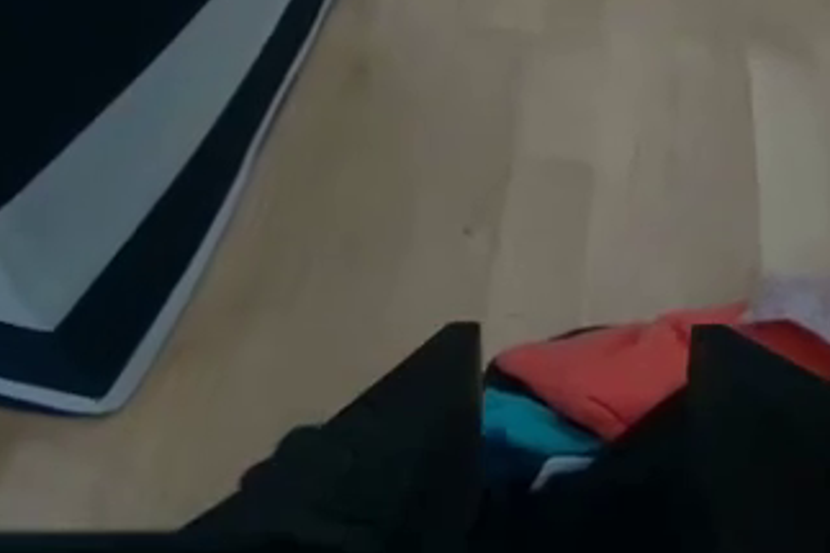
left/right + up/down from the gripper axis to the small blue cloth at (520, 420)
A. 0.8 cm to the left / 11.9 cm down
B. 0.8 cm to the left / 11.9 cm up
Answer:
A.
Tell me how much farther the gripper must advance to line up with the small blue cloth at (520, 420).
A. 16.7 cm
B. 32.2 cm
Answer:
A.
